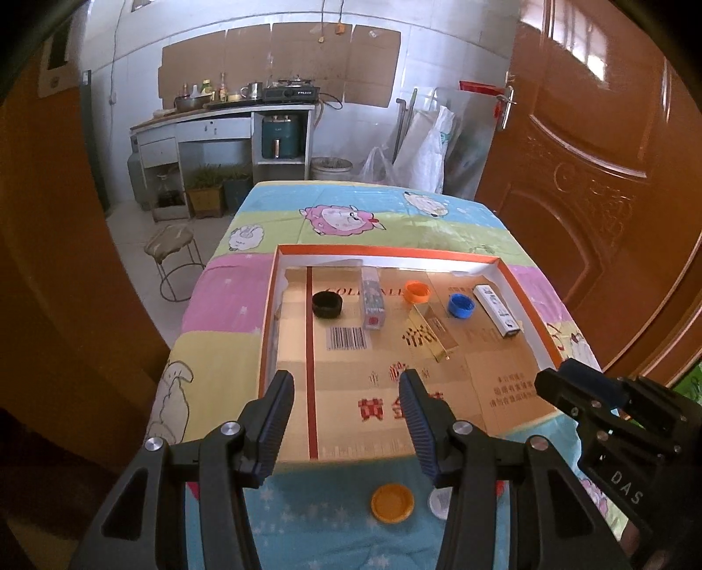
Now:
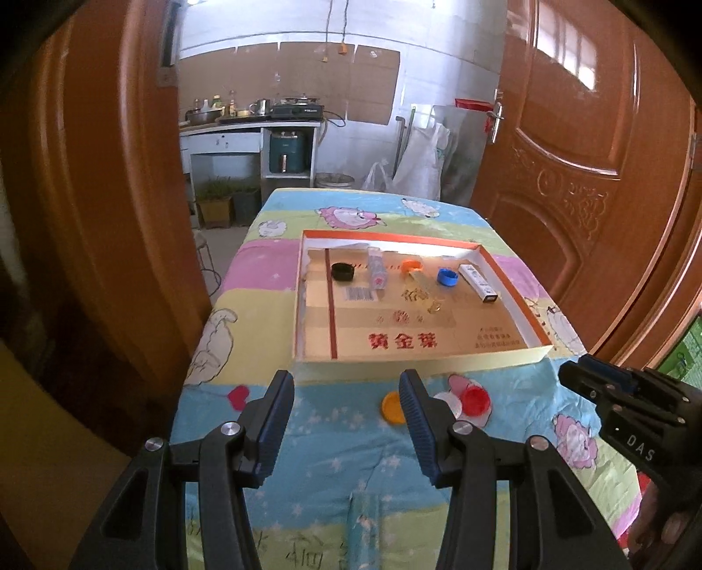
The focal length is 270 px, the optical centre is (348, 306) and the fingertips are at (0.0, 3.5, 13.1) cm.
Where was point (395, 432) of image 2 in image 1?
[386, 532]
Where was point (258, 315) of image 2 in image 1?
[218, 372]
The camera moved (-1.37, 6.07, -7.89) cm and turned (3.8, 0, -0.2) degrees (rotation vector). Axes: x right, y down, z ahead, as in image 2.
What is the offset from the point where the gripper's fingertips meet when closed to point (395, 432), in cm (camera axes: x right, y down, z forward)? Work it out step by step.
Match in image 1: (386, 532)
Lens distortion: too large to triangulate
Estimated depth ≈ 20.7 cm
Right of the camera ≈ 3.9 cm
Down from the camera ≈ 10.7 cm
From the fingertips = (right, down, depth) − fingertips = (3.9, 10.7, 20.7) − (0.0, 3.5, 13.1) = (3.9, 7.2, 7.6) cm
Between the fingers? no
